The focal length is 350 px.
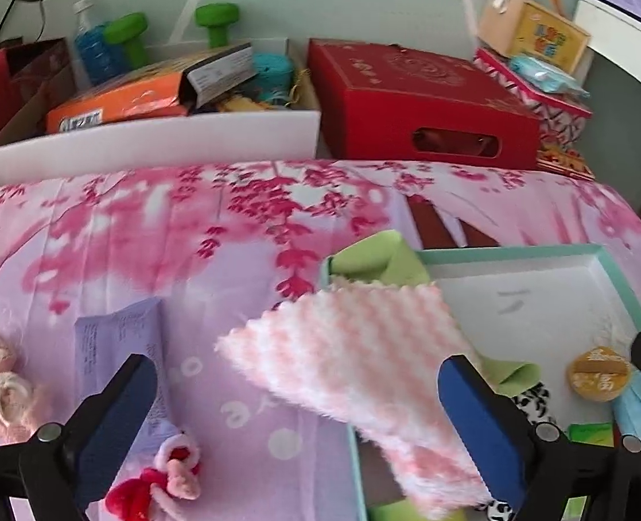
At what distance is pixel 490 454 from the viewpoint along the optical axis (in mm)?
71

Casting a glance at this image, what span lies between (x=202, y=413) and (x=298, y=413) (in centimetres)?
5.4

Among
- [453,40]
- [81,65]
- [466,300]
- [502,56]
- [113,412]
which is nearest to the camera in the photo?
[113,412]

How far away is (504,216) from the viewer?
319 millimetres

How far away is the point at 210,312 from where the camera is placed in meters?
0.221

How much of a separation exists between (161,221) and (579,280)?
38.8 centimetres

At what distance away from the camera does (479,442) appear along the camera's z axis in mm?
77

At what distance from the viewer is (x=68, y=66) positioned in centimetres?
44.4

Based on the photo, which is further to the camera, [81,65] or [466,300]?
[81,65]

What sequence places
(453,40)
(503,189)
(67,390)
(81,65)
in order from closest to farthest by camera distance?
1. (67,390)
2. (503,189)
3. (81,65)
4. (453,40)

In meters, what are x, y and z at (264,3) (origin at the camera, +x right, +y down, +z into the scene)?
(-0.086, -0.435, 0.476)

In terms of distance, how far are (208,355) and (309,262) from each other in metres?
0.100

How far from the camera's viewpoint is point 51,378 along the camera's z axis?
167 millimetres

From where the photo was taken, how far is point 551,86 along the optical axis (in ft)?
1.480

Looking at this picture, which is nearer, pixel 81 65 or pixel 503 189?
pixel 503 189

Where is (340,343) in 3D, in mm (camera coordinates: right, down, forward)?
(10, 40, 168)

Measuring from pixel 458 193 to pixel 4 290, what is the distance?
16.69 inches

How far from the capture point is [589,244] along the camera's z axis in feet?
0.900

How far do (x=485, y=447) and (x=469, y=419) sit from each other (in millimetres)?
11

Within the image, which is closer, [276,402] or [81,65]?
[276,402]

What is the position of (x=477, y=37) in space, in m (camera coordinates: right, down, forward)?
(0.329, -0.451, 0.562)

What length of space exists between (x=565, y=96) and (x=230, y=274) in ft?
2.209

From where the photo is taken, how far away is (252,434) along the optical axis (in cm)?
17.5
